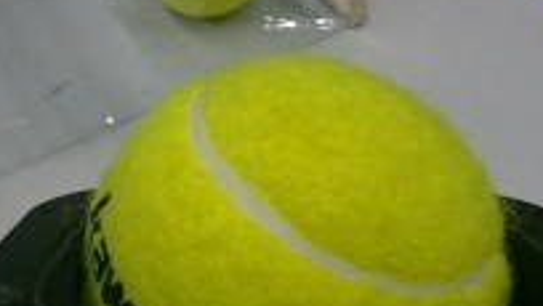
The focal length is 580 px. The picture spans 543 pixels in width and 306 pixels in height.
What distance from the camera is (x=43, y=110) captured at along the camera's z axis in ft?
0.901

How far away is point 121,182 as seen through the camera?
79mm

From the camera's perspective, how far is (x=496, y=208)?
0.274 ft

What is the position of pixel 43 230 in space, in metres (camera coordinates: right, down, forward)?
(-0.033, 0.011, 0.081)

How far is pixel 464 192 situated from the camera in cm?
7.9

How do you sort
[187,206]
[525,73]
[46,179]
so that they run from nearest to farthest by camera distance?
[187,206]
[46,179]
[525,73]

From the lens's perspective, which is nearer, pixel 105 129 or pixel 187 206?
pixel 187 206

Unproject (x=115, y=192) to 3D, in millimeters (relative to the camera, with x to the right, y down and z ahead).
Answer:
(-22, 6, 80)

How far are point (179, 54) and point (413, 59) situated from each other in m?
0.122

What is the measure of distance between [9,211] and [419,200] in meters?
0.214

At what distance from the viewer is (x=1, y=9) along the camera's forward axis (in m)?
0.313

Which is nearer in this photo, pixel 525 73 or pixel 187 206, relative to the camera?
pixel 187 206

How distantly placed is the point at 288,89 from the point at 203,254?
1.06 inches

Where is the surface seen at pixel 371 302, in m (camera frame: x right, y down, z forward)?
(0.012, 0.018, 0.068)

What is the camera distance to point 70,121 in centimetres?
27.2

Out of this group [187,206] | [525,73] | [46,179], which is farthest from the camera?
[525,73]

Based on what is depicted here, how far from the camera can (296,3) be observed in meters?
0.330

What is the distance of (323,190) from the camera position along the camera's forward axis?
71mm

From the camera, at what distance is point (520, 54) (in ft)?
1.042

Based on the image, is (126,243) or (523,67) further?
(523,67)
